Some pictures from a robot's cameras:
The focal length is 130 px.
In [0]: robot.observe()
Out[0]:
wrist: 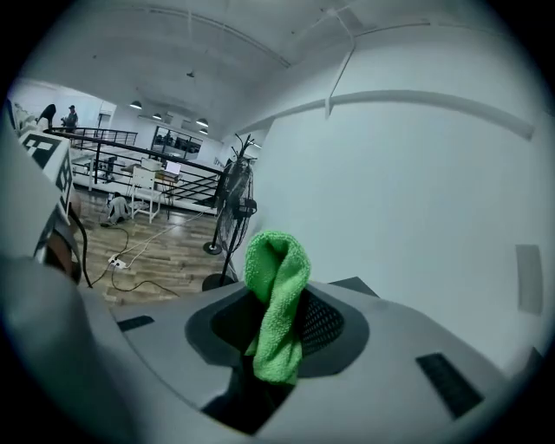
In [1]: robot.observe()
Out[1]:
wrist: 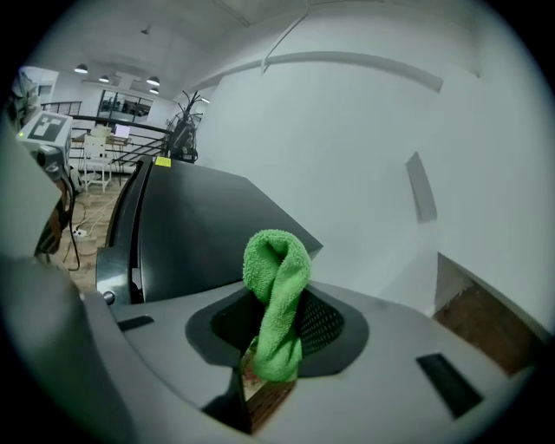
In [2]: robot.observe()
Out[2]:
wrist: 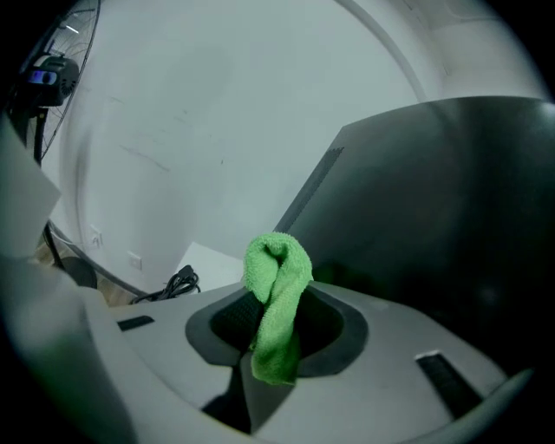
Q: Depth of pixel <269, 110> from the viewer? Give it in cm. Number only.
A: 36.2
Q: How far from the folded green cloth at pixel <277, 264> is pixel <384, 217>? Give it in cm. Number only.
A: 8.9
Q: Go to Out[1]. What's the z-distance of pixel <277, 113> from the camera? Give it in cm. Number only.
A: 72.3
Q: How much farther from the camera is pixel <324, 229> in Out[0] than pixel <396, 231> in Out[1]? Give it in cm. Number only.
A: 33.4
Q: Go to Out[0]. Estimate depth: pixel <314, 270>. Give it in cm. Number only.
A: 74.2
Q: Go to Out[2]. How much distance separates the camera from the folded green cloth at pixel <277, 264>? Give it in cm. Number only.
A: 9.4
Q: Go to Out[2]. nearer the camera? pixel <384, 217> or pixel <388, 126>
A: pixel <384, 217>
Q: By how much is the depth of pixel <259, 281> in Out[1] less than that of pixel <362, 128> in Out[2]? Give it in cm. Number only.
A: 7.5
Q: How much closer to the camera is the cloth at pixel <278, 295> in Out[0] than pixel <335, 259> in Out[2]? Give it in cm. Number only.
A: 4.0
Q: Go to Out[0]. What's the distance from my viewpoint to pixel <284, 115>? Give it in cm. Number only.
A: 141.5
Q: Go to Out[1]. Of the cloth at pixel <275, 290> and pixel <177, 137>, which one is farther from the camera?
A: pixel <177, 137>
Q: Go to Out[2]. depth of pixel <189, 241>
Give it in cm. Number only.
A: 47.0
